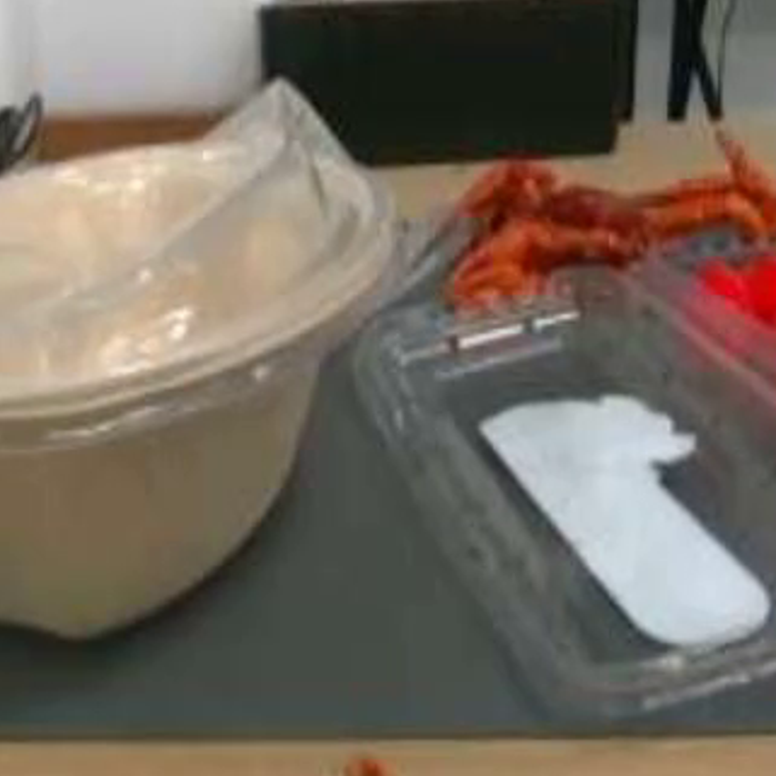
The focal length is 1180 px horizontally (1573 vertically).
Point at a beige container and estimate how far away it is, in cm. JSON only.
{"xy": [93, 346], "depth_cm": 25.6}
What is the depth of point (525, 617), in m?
0.291
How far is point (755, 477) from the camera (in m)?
0.339
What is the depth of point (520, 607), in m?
0.295
